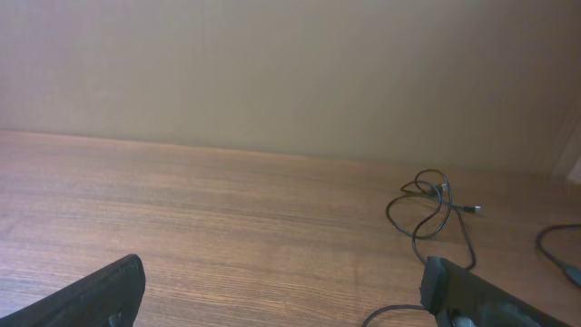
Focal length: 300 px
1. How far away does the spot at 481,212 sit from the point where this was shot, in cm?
It's about 46.8 cm away.
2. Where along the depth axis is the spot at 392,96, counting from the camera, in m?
The camera is 0.574 m from the spot at 392,96.
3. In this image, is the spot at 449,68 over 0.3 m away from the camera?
Yes.
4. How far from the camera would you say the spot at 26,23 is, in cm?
Around 58.0 cm.
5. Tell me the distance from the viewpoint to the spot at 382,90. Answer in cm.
Somewhere near 57.1 cm.
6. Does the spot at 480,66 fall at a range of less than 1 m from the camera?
Yes.
